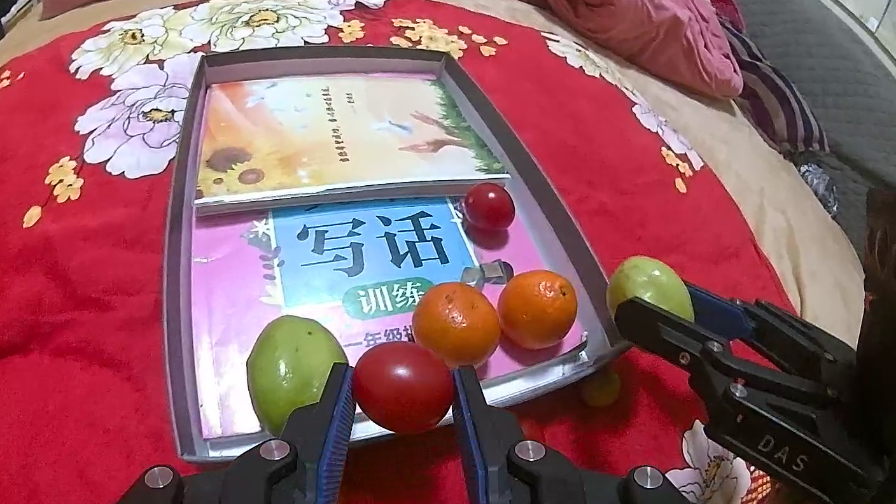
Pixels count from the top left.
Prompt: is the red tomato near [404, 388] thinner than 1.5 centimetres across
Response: No.

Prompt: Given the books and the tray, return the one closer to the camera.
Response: The tray.

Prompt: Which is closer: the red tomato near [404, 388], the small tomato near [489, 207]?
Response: The red tomato.

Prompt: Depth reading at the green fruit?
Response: 13.7 centimetres.

